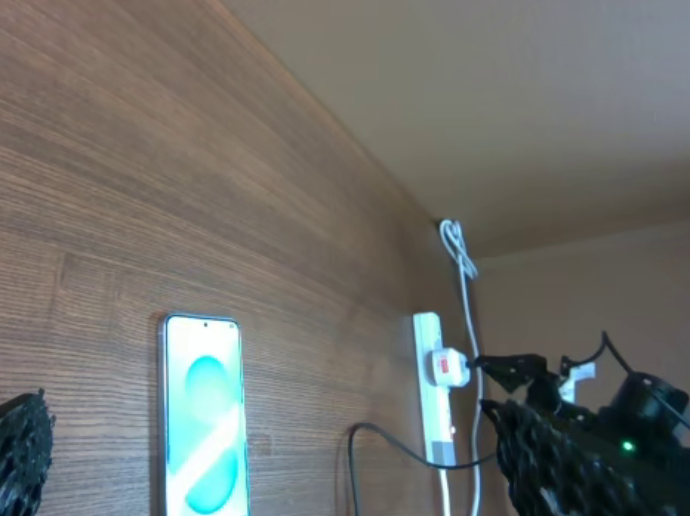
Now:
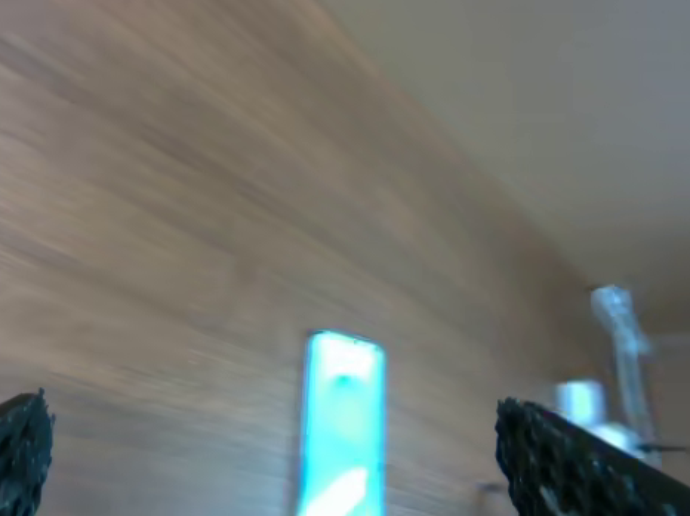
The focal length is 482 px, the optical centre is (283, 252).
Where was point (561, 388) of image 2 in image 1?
[413, 319]
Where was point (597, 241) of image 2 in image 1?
[441, 180]
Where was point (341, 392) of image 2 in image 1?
[197, 376]
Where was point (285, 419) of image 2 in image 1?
[138, 418]
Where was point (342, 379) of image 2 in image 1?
[198, 361]
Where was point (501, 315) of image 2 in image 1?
[358, 261]
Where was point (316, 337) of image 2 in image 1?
[168, 321]
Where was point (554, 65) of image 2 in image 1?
[401, 10]
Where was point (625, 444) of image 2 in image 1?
[464, 363]
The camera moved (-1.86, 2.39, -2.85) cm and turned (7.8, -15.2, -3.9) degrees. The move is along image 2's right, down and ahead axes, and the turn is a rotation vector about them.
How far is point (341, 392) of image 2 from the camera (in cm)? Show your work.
In image 1: (197, 376)
Lens distortion: small
Without the rotation = (197, 376) rotated by (-7.8, 15.2, 3.9) degrees = (314, 445)
Disparity in y = 445 - 392 = 53 px
Pixels from centre = 445 - 252 = 193 px
Depth = (focal length * move down - pixels from centre * move ahead) / disparity = (482 * 2.39 - 193 * (-2.85)) / 53 = (1151.98 - (-550.05)) / 53 = 1702.03 / 53 = 32.1 cm
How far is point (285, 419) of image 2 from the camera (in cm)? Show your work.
In image 1: (138, 418)
Lens distortion: small
Without the rotation = (138, 418) rotated by (-7.8, 15.2, 3.9) degrees = (253, 480)
Disparity in y = 480 - 419 = 61 px
Pixels from centre = 480 - 252 = 228 px
Depth = (focal length * move down - pixels from centre * move ahead) / disparity = (482 * 2.39 - 228 * (-2.85)) / 61 = (1151.98 - (-649.8)) / 61 = 1801.78 / 61 = 29.5 cm
